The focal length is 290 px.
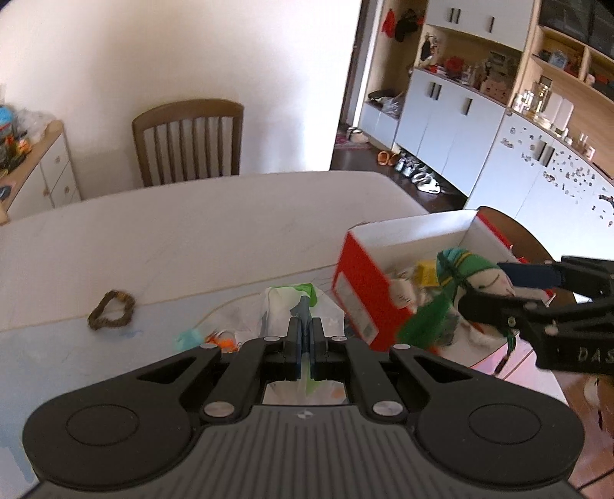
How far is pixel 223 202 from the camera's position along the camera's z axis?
531 mm

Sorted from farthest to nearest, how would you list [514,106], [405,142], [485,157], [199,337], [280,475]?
[405,142] > [485,157] > [514,106] > [199,337] > [280,475]

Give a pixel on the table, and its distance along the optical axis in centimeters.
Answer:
[231,215], 50.8 centimeters

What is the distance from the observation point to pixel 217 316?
0.357 metres

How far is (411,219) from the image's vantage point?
0.385 meters

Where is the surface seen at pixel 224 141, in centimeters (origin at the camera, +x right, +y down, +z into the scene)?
(-34.0, -48.5, 111.8)

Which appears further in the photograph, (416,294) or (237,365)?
(416,294)

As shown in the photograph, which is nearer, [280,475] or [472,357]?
[280,475]

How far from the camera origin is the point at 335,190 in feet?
2.020

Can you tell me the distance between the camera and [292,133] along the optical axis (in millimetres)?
1306

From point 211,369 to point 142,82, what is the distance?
120.0 centimetres

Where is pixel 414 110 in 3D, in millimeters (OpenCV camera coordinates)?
(984, -1308, 2212)

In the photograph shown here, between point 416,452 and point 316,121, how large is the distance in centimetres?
144.3

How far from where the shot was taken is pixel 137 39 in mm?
700

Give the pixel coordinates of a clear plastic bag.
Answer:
(279, 307)

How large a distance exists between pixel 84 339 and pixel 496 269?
44.8 centimetres

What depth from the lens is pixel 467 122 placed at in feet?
5.772

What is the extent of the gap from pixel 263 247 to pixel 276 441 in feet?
1.375

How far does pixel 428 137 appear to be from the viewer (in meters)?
2.174
